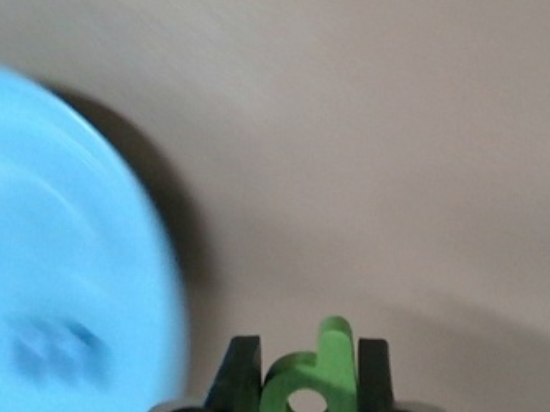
In camera coordinates, the surface at (30, 371) has a depth of 281 millimeters.
The camera sees the surface at (508, 306) at a depth of 235 millimeters.
From where the picture was taken, the surface at (480, 261) is about 236 millimeters away.
Seen from the camera, the surface at (486, 398) lies at a depth of 241 millimeters.
